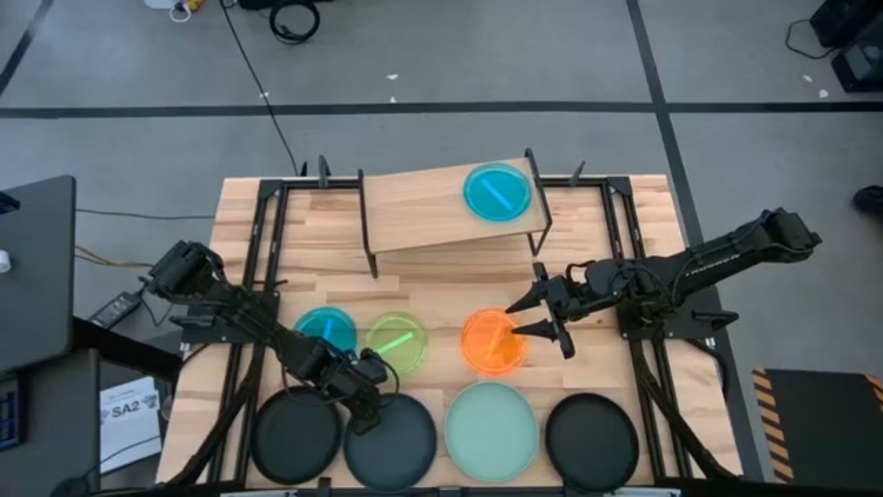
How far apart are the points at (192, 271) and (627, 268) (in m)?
0.685
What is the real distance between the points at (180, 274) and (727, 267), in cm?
93.7
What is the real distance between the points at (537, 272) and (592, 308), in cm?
11.7
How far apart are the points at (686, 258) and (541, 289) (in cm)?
25.0
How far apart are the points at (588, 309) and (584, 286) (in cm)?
4.2
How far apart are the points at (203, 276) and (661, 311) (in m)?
0.867
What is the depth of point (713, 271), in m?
0.829
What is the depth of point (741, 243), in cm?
71.8
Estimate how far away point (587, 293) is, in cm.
78.4
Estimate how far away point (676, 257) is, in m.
0.760
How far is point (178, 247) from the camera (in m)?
0.672
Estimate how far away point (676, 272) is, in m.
0.753
